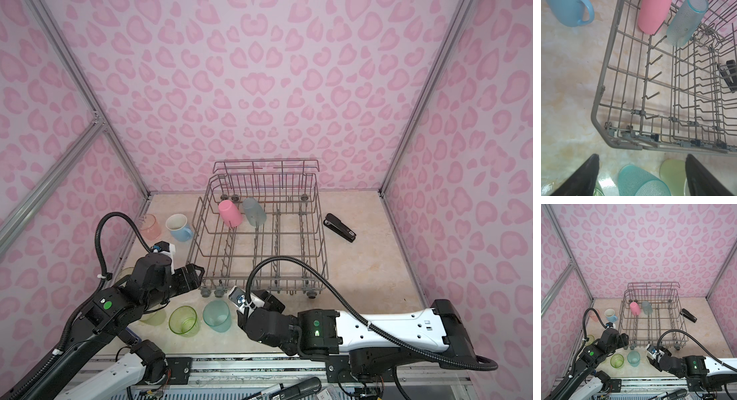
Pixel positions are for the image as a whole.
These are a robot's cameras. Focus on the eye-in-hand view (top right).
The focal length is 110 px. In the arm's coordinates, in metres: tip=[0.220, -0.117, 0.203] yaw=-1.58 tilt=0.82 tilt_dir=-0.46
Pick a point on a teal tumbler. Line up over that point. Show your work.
Teal tumbler: at (641, 183)
Going straight down, the gripper lands at: (625, 152)
Error right in the image ≈ 0.044 m
Error up in the image ≈ -0.055 m
Image right, in the arm's axes = (cos(yaw), sin(yaw)) = (cos(-1.58), sin(-1.58)) = (-0.009, -1.000)
Image up, in the arm's axes = (-sin(yaw), cos(yaw)) = (1.000, -0.009)
Move = error right × image right + error up × image up = 0.044 × (-0.009, -1.000) + (-0.055) × (1.000, -0.009) = (-0.055, -0.044) m
Goal = tip + move = (0.220, -0.117) + (-0.055, -0.044) = (0.165, -0.161) m
Length of the move = √((-0.055)² + (-0.044)²) = 0.070 m
Lined up already (within 0.02 m)? 0.070 ≥ 0.02, so no
